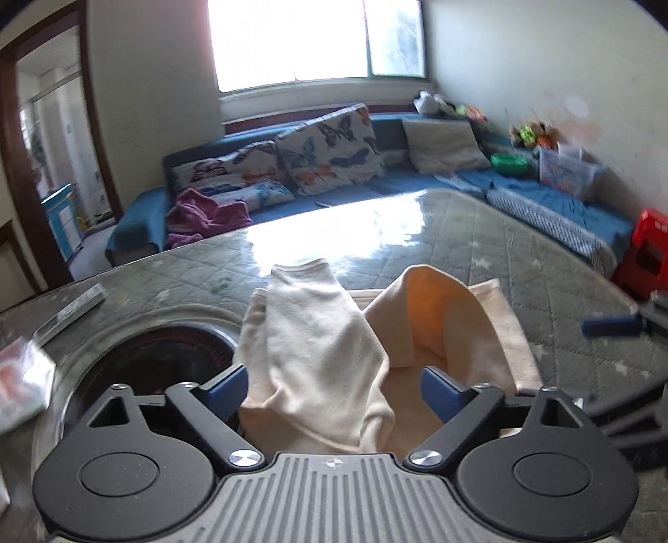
Q: Checking: how far is the round quilted table at (522, 259) from the spot at (92, 210)?
A: 447.7 cm
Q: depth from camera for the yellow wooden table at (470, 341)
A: Yellow wooden table not found
Q: I want the one farther from the camera, the spot at (120, 304) or the cream garment at (326, 347).
A: The spot at (120, 304)
Q: Give the pixel coordinates of the dark round cooktop.
A: (167, 355)
